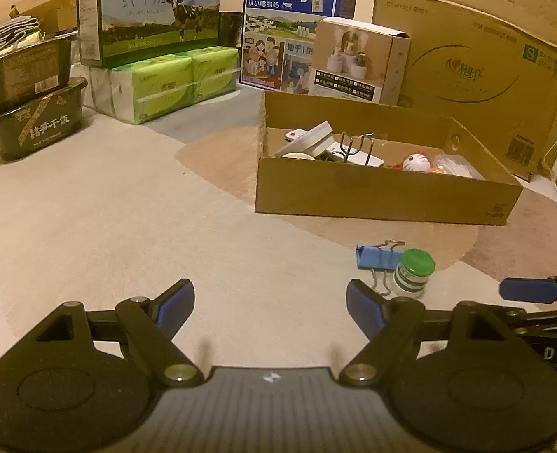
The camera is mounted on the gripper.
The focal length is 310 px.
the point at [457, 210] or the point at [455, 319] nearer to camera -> the point at [455, 319]
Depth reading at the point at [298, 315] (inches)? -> 9.0 inches
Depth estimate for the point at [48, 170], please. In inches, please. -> 13.3 inches
